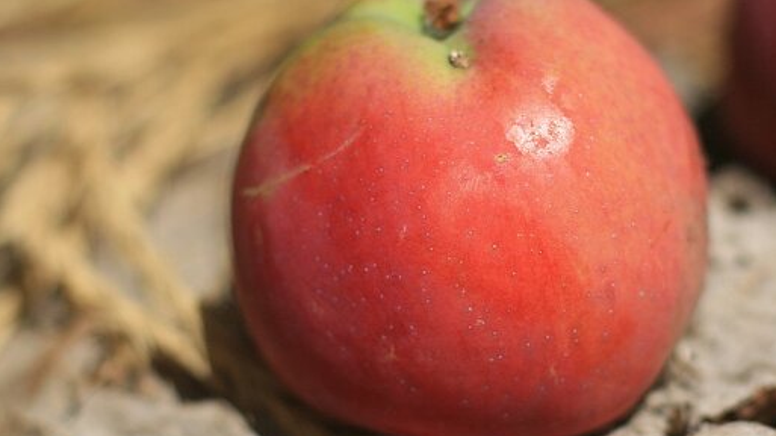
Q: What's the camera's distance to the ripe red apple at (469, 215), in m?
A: Approximately 0.203 metres.
